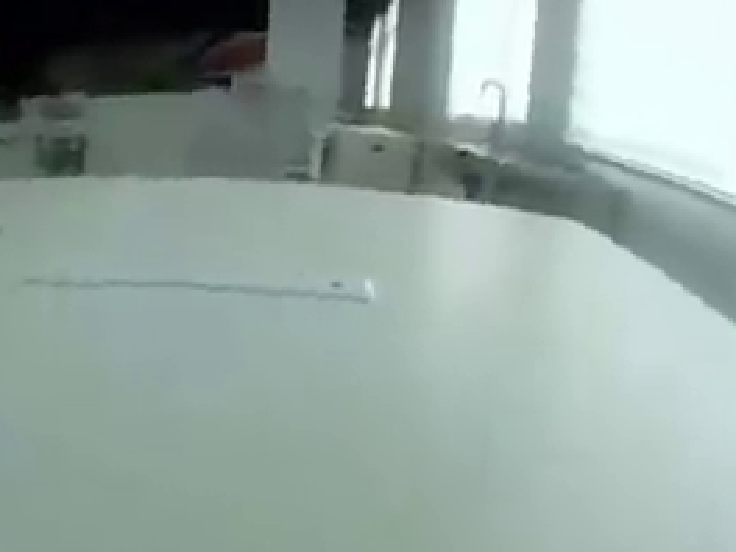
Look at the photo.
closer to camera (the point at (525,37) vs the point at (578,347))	The point at (578,347).
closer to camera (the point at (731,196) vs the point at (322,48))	The point at (731,196).
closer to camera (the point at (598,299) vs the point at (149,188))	The point at (598,299).
